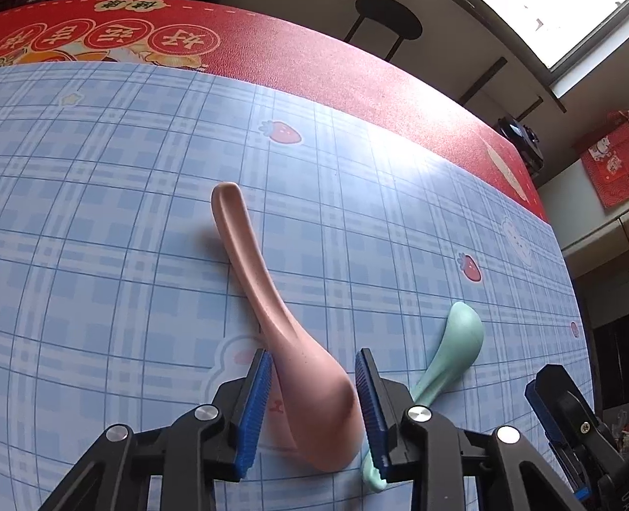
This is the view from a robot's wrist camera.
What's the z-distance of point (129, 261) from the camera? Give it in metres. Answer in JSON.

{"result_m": 0.121}

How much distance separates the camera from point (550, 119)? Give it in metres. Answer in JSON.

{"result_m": 1.127}

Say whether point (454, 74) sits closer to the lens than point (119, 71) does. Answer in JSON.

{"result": false}

